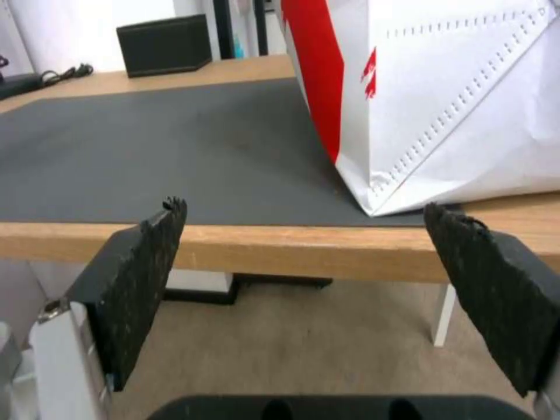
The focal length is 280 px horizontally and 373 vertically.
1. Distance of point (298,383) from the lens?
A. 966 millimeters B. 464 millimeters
A
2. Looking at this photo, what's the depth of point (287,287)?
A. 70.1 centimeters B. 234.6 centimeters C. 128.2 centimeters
C
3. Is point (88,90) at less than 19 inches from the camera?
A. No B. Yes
A
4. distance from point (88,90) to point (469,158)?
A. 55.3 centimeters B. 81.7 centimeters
B
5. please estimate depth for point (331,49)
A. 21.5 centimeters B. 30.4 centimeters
A
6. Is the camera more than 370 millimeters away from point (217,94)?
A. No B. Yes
B
